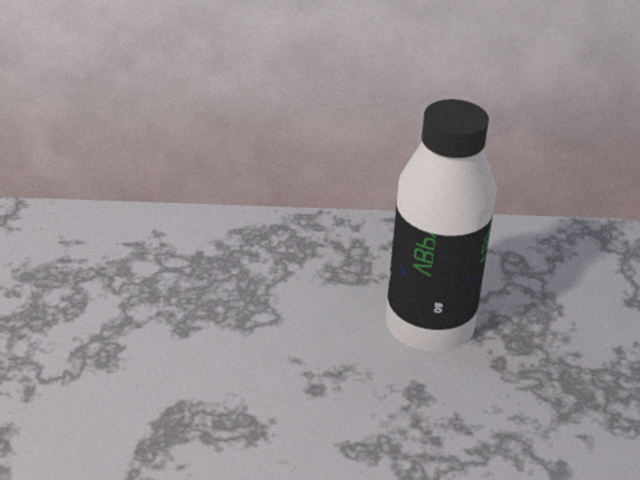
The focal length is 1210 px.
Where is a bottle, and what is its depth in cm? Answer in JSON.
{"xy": [442, 230], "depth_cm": 57.1}
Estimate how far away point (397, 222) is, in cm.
59.1
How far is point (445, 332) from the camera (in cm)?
61.2
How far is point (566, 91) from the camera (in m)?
0.752
